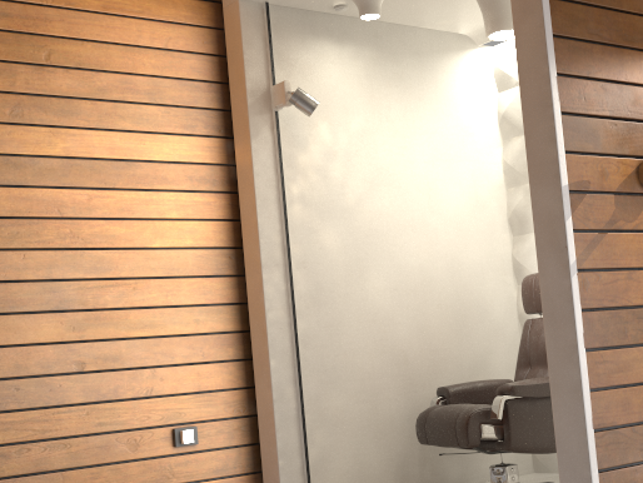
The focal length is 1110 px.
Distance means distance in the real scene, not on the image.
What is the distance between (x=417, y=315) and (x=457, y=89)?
130 centimetres

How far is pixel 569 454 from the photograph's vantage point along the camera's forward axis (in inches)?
144

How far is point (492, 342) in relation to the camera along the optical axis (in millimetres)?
5973

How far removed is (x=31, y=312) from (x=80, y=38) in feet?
4.09

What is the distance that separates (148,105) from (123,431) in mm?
1486

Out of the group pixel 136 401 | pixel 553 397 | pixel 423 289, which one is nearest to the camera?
pixel 553 397

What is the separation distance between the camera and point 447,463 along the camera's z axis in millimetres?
5664

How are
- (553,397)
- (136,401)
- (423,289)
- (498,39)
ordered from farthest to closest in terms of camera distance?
1. (423,289)
2. (498,39)
3. (136,401)
4. (553,397)

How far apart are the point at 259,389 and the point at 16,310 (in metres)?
1.19

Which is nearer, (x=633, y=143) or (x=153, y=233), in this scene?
(x=633, y=143)

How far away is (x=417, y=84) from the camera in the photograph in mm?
5920

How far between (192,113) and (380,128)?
1.01m

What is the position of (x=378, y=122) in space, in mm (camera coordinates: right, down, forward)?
(294, -612, 5726)

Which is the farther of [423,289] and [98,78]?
[423,289]

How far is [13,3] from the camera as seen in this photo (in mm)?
4856

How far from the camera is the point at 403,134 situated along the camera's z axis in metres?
5.81

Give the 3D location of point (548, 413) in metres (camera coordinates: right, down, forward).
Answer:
(1.02, 0.77, 4.90)

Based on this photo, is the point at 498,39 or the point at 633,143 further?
the point at 498,39

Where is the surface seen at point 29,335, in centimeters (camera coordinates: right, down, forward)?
(-122, 40, 467)

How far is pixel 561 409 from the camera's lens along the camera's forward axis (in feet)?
12.1

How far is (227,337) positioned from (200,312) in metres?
0.18

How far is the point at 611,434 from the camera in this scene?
3658 mm

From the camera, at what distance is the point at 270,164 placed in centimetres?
529
